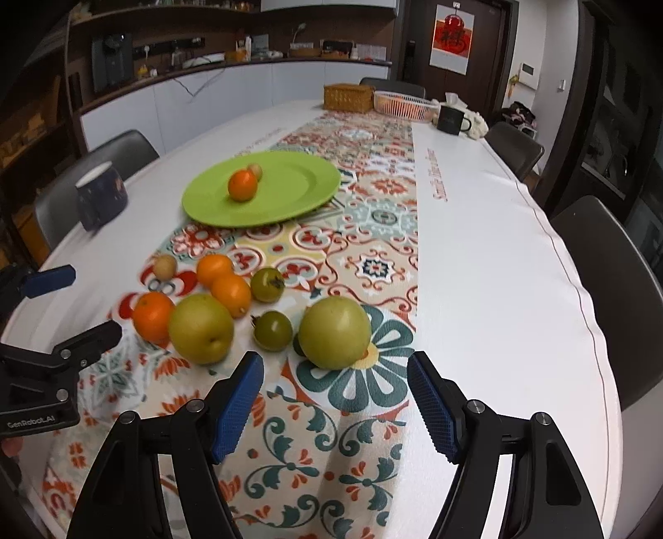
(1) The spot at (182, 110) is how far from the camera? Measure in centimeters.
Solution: 87.6 centimeters
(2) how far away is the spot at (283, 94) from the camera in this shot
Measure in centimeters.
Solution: 158.5 centimeters
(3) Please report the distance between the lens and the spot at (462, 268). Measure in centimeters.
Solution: 25.5 centimeters
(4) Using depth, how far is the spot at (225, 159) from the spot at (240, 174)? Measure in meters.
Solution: 0.198 meters
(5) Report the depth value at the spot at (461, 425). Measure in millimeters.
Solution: 68 millimeters
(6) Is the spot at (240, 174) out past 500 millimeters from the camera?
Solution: no
